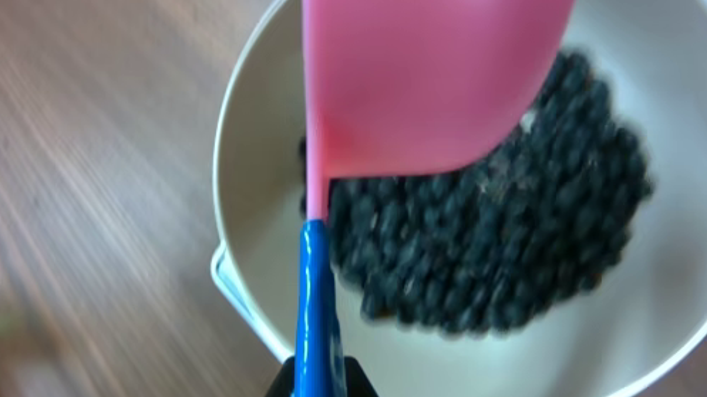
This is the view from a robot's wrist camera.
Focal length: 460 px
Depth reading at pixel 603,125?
17.7 cm
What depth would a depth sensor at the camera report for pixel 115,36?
32.8 cm
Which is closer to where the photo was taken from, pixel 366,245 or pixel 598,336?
pixel 598,336
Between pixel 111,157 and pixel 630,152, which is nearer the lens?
pixel 630,152
